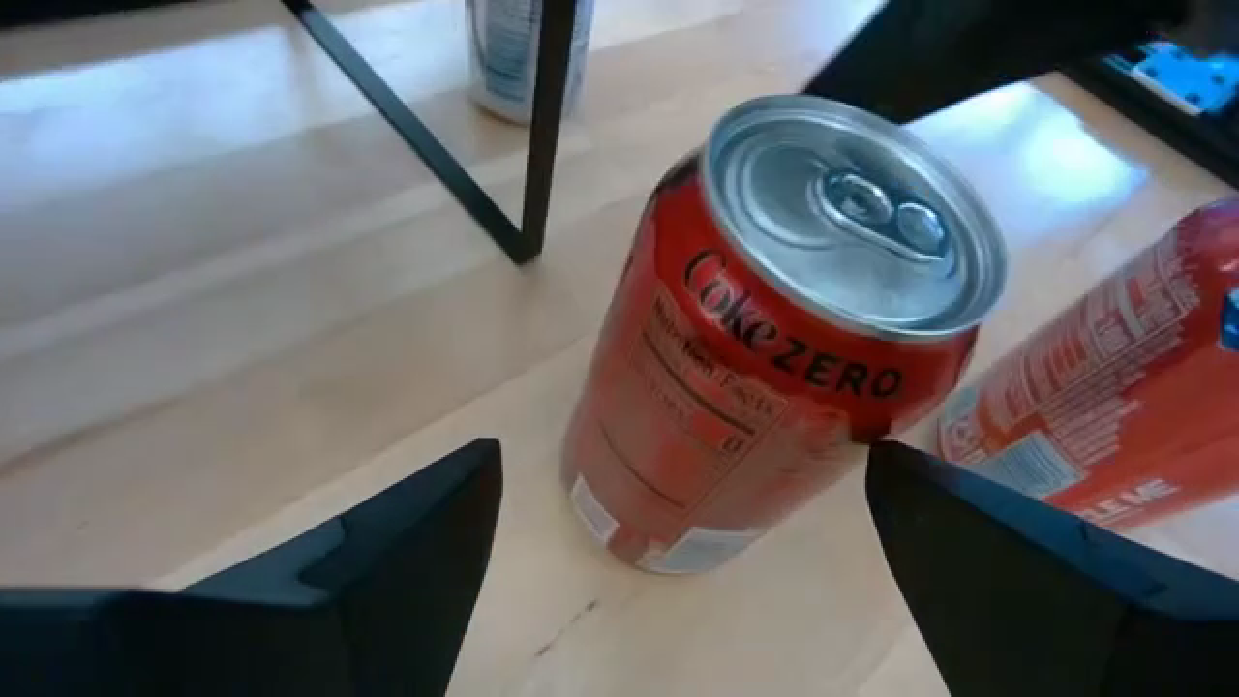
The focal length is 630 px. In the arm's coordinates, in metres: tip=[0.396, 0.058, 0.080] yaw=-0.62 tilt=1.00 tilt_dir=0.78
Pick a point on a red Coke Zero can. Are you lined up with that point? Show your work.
Red Coke Zero can: pixel (777, 332)
Spot straight below the gripper: (683, 464)
Error right in the image: about 0.004 m
Error up in the image: about 0.007 m
Image right, in the arm's axes = (cos(yaw), sin(yaw)) = (cos(-0.62), sin(-0.62)) = (0.814, -0.581)
Image up, in the arm's axes = (-sin(yaw), cos(yaw)) = (0.581, 0.814)
Move = error right * image right + error up * image up = 0.004 * (0.814, -0.581) + 0.007 * (0.581, 0.814) = (0.007, 0.003) m
Goal = tip + move = (0.396, 0.058) + (0.007, 0.003) = (0.403, 0.061) m
Distance to move = sqrt(0.007^2 + 0.003^2) = 0.008 m
Lined up (within 0.02 m)? 0.008 < 0.02, so yes
